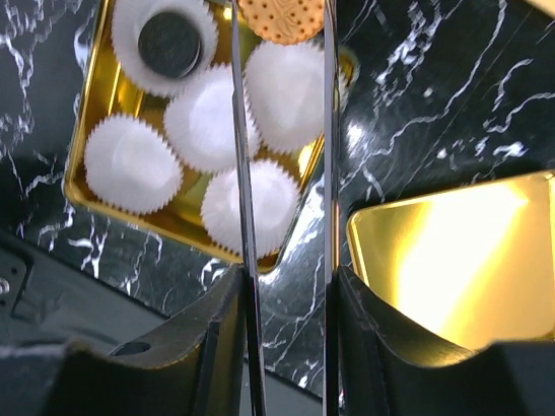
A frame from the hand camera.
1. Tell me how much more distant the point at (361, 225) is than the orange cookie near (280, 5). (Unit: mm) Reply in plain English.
The gap is 142 millimeters.
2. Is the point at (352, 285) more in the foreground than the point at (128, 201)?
Yes
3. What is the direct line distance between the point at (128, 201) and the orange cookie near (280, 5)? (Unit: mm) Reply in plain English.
Roughly 196 millimeters in a straight line.
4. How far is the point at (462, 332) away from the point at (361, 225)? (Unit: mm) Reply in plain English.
About 141 millimeters apart.
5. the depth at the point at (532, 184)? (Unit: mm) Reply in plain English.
305 millimeters.
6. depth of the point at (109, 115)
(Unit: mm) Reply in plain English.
308 millimeters or so.
